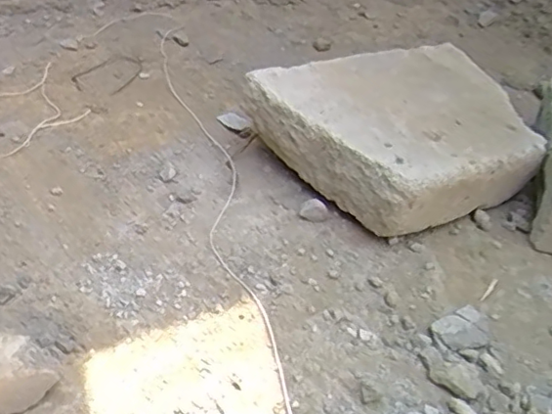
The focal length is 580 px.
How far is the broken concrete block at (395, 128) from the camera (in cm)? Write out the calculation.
Endpoints: (276, 156), (522, 119)
True size ≈ 25.2 cm
Apparent size = √((522 − 276)² + (156 − 119)²) = 249 px
Distance = focal length × true size / apparent size = 580 × 25.2 / 249 = 58.7 cm
